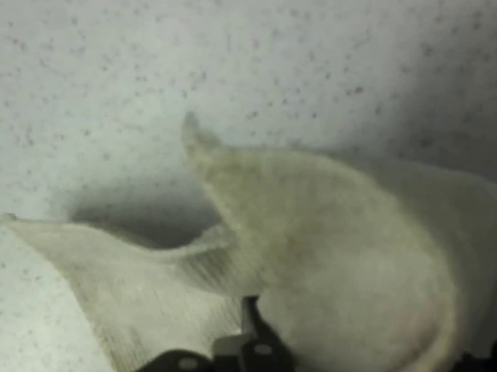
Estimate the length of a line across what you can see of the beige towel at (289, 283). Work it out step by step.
Actual size: about 14.5 cm
Opposite edges: (11, 225), (477, 323)
Apparent size = sqrt((477 - 11)^2 + (323 - 225)^2) = 476 px
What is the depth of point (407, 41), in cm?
14.6
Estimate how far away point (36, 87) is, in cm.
18.1
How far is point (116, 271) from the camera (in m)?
0.181
